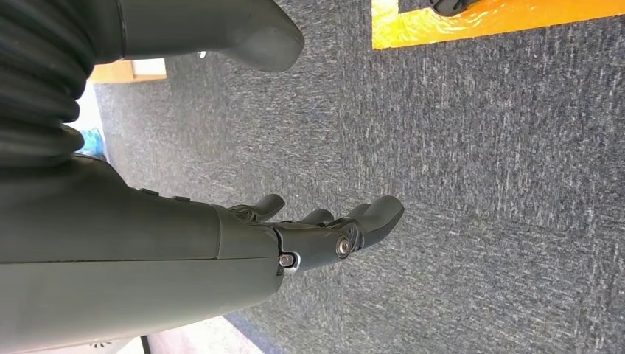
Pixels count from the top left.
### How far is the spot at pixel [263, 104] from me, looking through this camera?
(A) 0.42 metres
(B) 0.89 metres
(B)

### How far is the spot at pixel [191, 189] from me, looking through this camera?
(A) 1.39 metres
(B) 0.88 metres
(A)

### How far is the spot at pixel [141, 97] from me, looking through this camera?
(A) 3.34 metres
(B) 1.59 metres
(B)

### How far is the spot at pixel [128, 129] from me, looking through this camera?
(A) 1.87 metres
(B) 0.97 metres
(A)

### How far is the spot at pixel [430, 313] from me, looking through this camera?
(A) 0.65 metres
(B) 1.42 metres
(A)

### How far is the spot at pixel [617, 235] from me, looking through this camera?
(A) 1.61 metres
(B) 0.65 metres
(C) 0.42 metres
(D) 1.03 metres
(C)

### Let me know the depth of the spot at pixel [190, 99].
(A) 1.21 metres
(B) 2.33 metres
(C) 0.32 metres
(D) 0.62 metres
(A)

